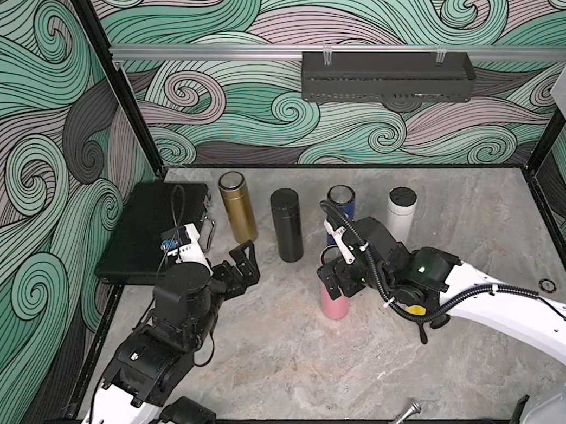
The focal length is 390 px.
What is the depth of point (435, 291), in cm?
51.7
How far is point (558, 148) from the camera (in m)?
1.15
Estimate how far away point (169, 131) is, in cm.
118.3
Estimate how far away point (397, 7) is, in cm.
90.6
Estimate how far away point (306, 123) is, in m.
1.17
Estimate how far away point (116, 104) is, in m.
1.05
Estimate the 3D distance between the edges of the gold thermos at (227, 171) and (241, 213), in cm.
11.2
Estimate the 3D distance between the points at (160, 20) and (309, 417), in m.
0.95
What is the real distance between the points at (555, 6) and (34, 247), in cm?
121.9
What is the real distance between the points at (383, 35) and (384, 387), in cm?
80.6
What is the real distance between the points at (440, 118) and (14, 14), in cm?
100.9
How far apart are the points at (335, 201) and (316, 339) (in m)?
0.31
